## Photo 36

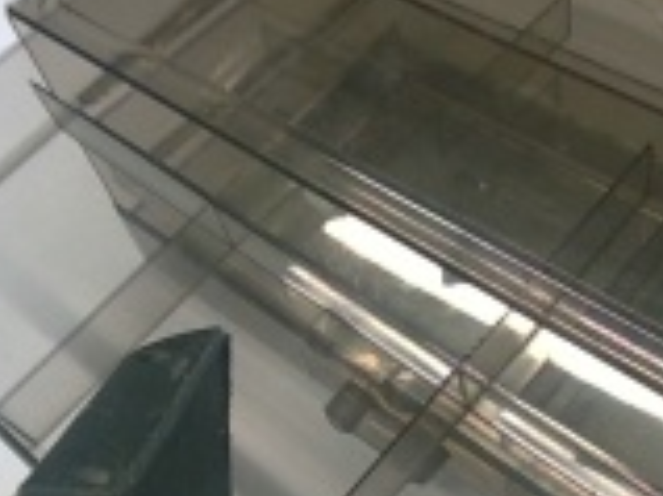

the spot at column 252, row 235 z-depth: 8.2 inches
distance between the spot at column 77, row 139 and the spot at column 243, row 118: 3.0 inches
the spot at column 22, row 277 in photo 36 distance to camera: 13.1 inches
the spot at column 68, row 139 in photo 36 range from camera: 10.1 inches
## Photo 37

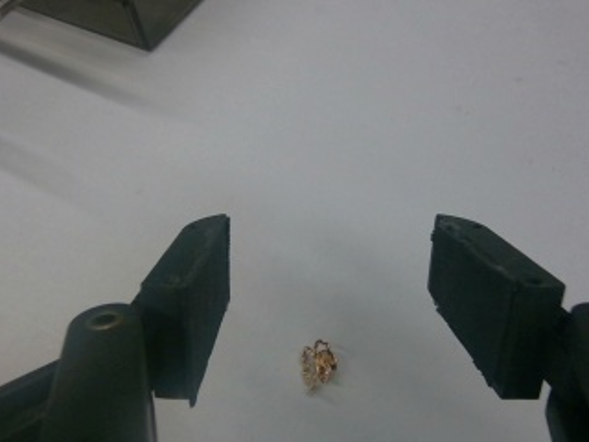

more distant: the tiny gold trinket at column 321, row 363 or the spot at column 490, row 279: the tiny gold trinket at column 321, row 363
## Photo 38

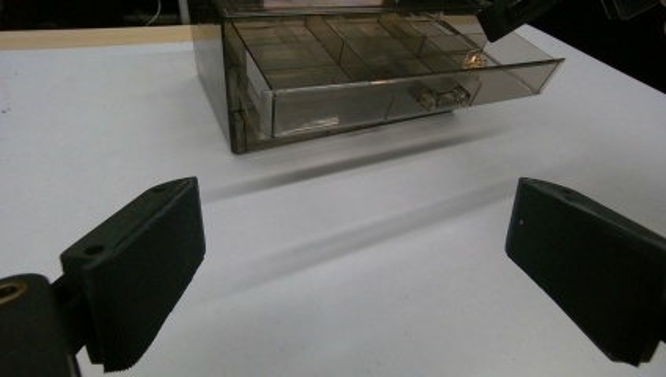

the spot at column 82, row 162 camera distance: 9.5 inches
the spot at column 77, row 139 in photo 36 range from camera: 10.1 inches
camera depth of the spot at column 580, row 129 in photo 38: 15.0 inches
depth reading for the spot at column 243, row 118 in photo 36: 7.9 inches
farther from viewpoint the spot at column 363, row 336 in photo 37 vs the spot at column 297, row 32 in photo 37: the spot at column 297, row 32 in photo 37
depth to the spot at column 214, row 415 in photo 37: 6.3 inches
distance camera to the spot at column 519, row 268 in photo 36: 6.3 inches
